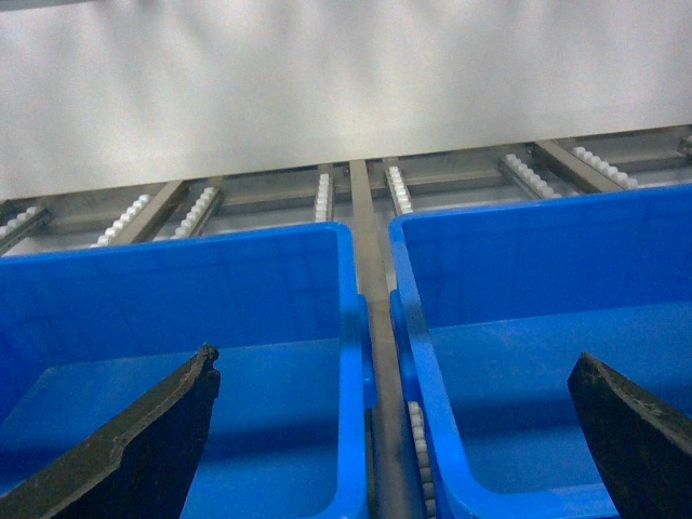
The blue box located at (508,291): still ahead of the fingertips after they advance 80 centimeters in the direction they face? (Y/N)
N

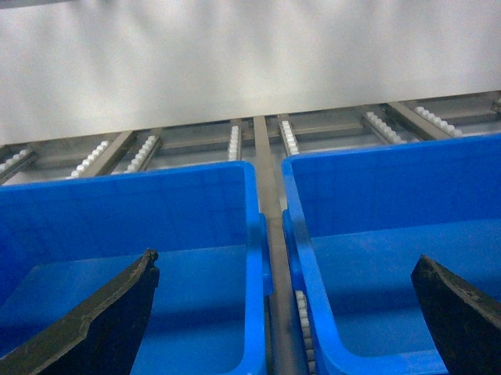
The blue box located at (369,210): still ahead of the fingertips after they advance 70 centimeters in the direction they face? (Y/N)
N

